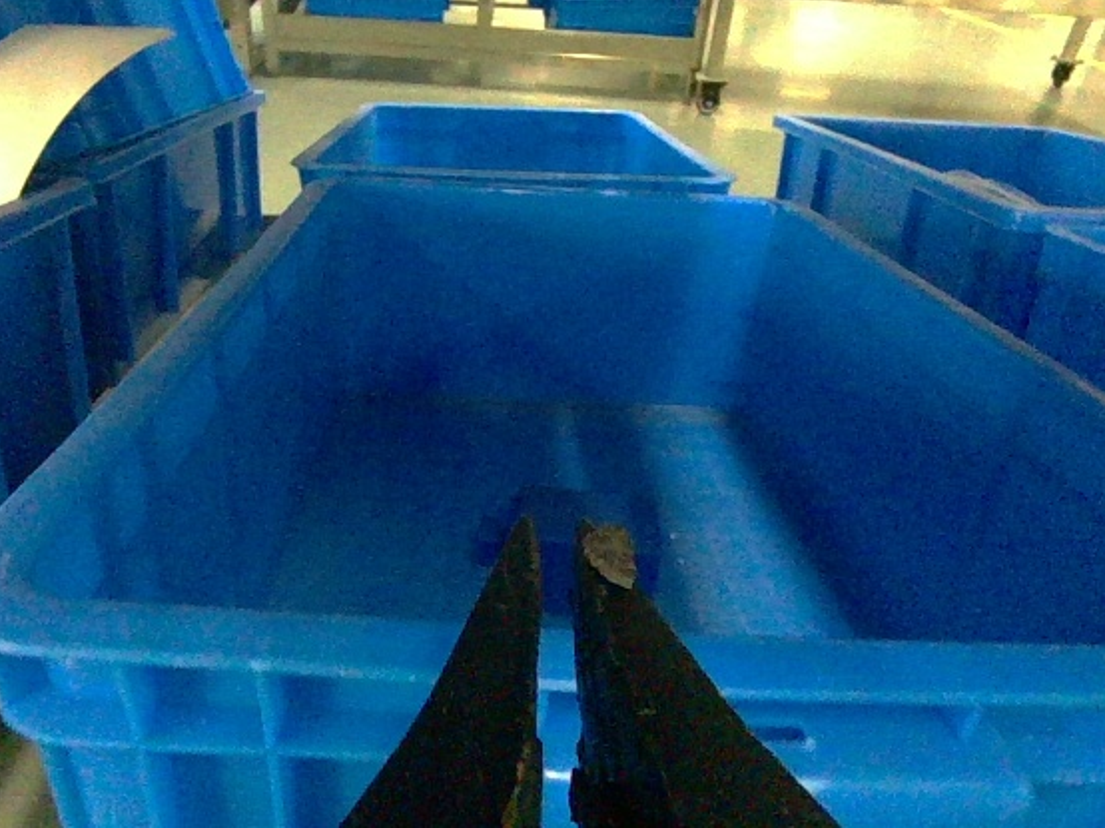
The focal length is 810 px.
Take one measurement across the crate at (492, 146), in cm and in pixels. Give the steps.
Real size ≈ 31.9 cm
Edges: (314, 144), (693, 150)
Apparent size = √((693 - 314)² + (150 - 144)²) = 379 px
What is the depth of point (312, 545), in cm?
43.1
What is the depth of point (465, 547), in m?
0.437
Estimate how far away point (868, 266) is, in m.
0.416
